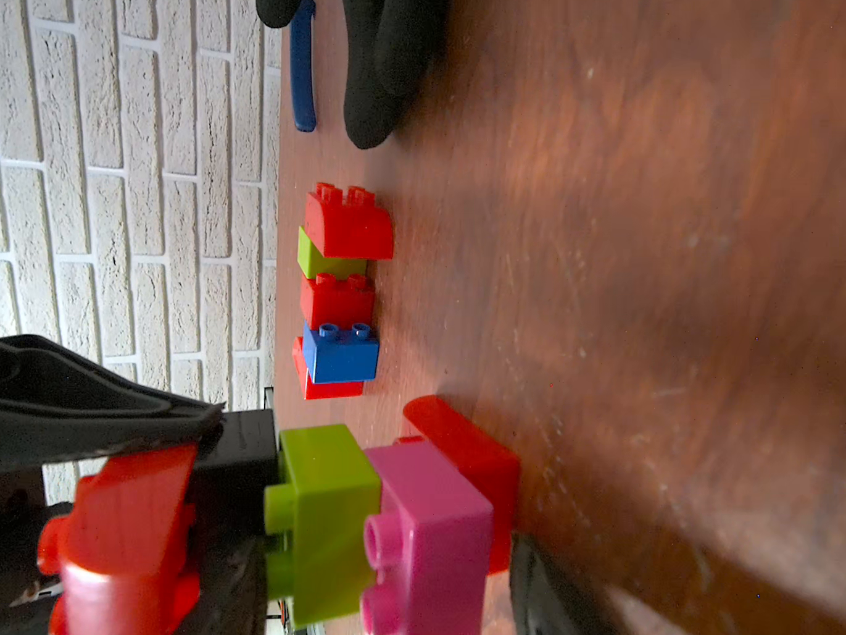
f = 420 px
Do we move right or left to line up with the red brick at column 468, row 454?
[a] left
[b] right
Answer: b
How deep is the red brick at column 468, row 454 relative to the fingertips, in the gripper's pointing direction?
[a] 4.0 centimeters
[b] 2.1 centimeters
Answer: b
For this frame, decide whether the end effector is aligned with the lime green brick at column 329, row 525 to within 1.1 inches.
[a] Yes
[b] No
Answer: a
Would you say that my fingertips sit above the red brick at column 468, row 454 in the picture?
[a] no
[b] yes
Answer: a
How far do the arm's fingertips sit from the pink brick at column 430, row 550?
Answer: 1.7 centimeters
